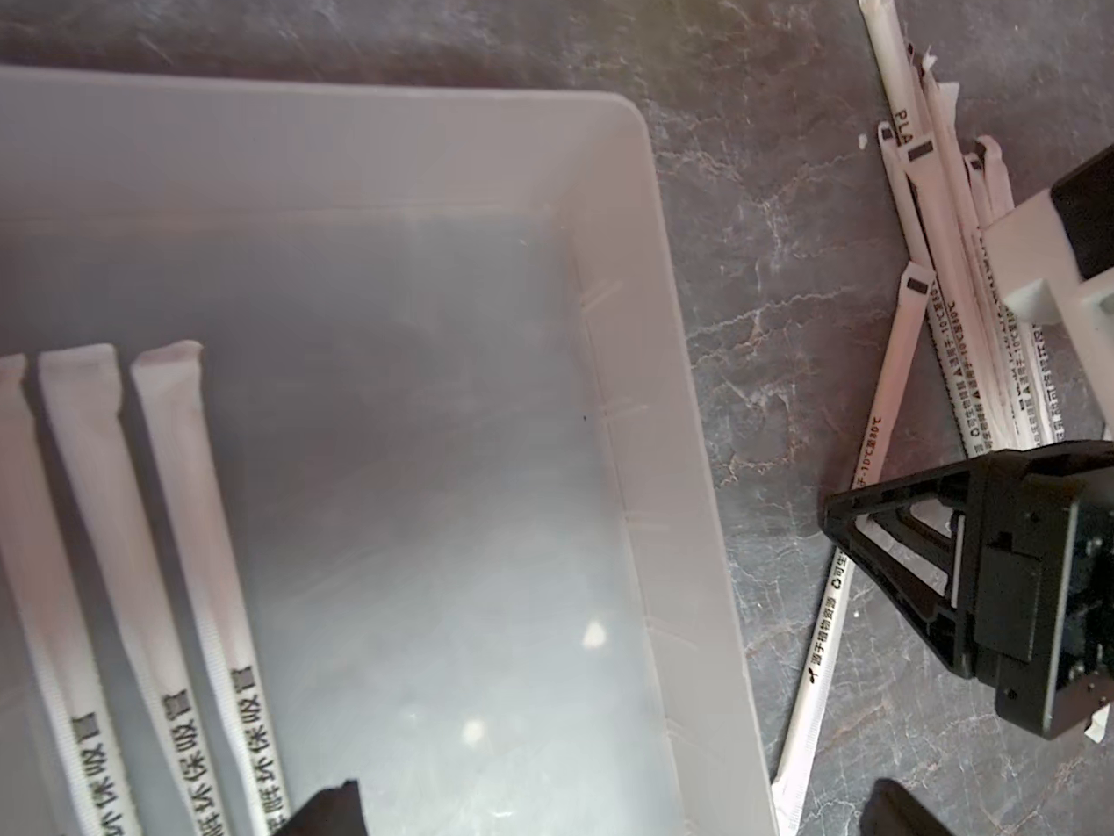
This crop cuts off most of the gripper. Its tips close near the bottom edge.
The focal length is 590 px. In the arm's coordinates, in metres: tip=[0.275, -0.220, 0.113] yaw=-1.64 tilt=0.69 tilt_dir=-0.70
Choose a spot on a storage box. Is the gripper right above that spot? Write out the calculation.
Storage box: at (406, 253)
Where the gripper would land: (468, 671)
Error right in the picture ~ -0.020 m
Error up in the picture ~ 0.122 m
Picture right, in the arm's axes = (cos(yaw), sin(yaw)) = (cos(-1.64), sin(-1.64)) = (-0.069, -0.998)
Picture up, in the arm's axes = (-sin(yaw), cos(yaw)) = (0.998, -0.069)
Move = error right * picture right + error up * picture up = -0.020 * (-0.069, -0.998) + 0.122 * (0.998, -0.069) = (0.123, 0.012) m
New position = tip + move = (0.275, -0.220) + (0.123, 0.012) = (0.398, -0.208) m
Distance to move = sqrt(0.123**2 + 0.012**2) = 0.124 m
Lined up (within 0.02 m)? 0.124 >= 0.02, so no
